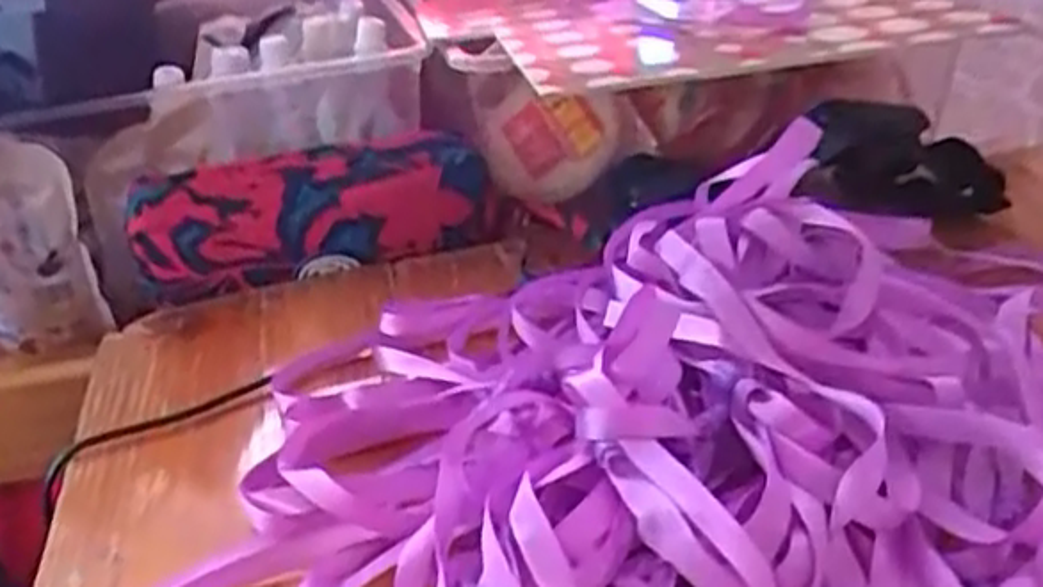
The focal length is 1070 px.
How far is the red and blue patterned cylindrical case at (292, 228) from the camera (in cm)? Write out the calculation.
Endpoints: (130, 246), (489, 176)
Physical size ~ 18.8 cm
Size in the image = sqrt((489 - 130)**2 + (246 - 176)**2) = 366 px
Distance from the camera = focal length * physical size / size in the image = 1070 * 18.8 / 366 = 55.0 cm
